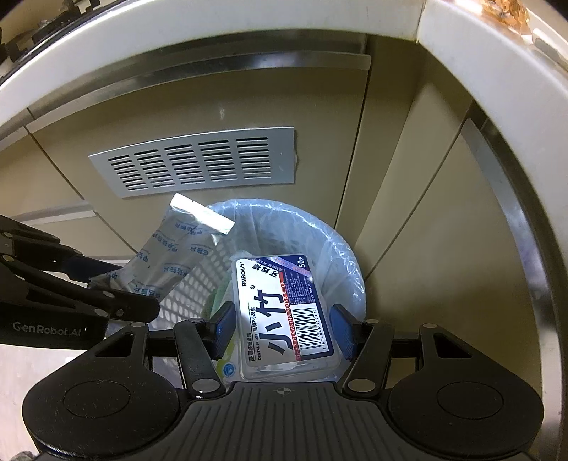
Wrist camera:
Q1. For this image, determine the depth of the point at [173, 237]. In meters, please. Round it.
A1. 0.19 meters.

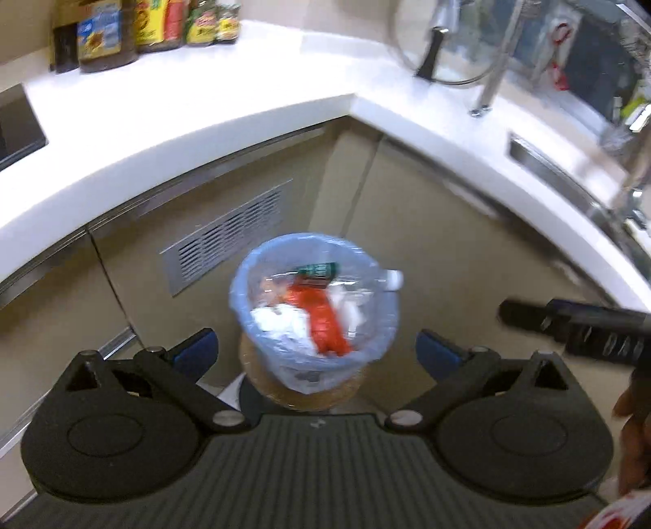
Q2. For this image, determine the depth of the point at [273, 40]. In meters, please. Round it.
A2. 0.52 meters.

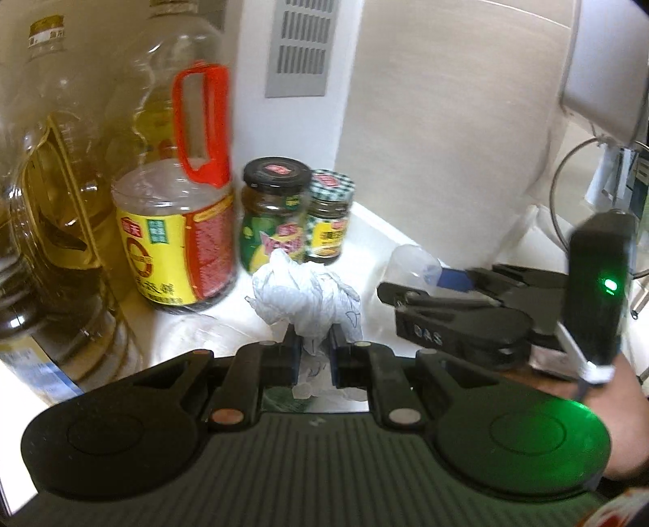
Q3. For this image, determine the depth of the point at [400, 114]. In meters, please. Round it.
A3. 0.28 meters.

